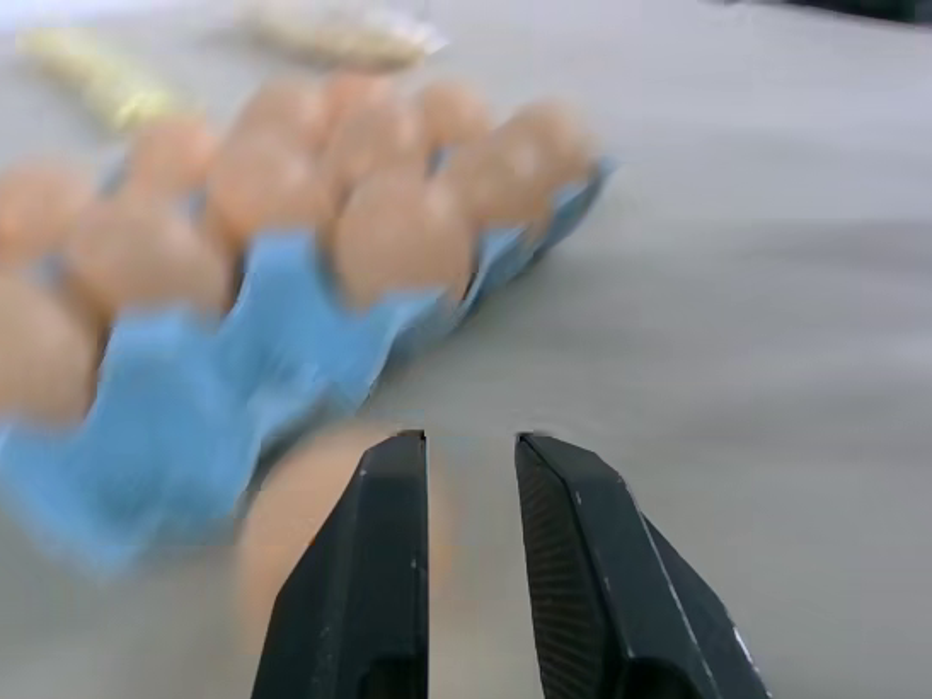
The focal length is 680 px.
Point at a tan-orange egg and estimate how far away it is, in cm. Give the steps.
Pixel: (402, 234)
Edges: (333, 243), (474, 233)
Size in pixels = sqrt((474 - 333)**2 + (243 - 233)**2) = 141 px
Physical size ~ 4.0 cm
Depth = focal length * physical size / size in pixels = 680 * 4.0 / 141 = 19.3 cm
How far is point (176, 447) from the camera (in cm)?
15.4
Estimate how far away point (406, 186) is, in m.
0.189
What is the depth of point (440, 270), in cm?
18.5
